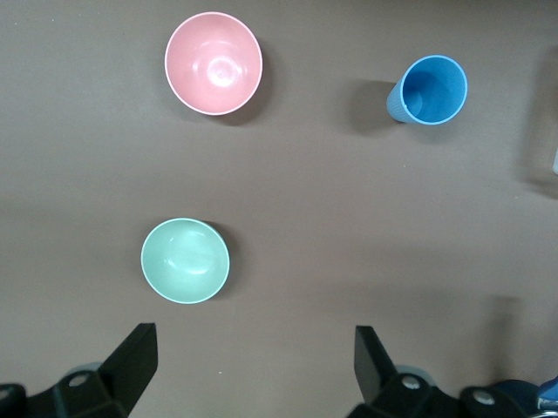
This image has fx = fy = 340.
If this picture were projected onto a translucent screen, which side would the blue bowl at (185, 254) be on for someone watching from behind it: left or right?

Right

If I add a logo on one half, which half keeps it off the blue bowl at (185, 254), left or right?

Right

